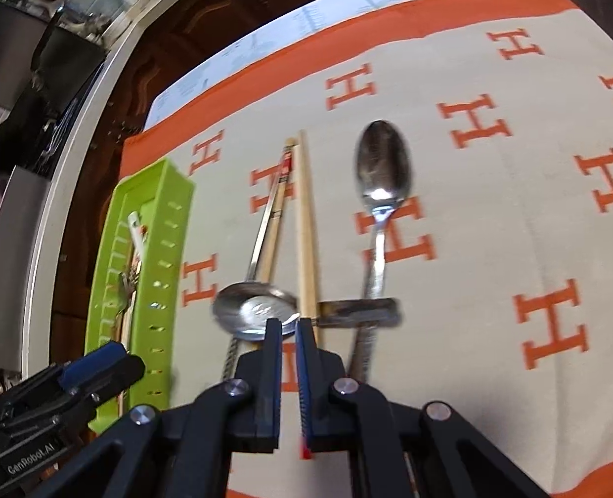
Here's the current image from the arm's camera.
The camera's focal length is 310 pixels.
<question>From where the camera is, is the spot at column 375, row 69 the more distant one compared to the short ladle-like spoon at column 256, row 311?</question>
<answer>Yes.</answer>
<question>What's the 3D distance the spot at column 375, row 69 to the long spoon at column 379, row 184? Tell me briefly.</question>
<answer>Straight line: 13.3 cm.</answer>
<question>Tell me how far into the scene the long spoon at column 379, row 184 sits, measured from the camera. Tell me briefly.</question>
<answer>Estimated at 19.1 cm.</answer>
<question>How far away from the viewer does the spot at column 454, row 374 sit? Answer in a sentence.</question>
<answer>The spot at column 454, row 374 sits about 14.9 cm away.</answer>
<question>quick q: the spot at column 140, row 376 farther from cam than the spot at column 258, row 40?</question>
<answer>No.</answer>
